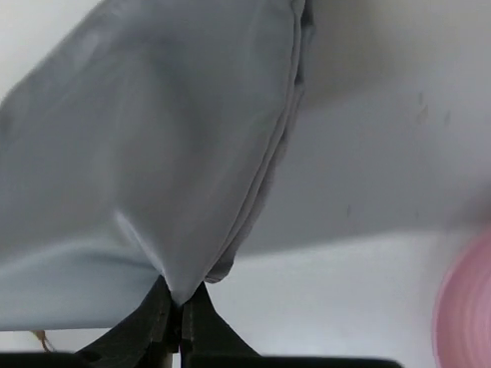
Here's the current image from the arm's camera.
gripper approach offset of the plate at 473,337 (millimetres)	33
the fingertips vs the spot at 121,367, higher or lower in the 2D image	higher
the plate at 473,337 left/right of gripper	right
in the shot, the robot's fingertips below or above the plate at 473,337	above
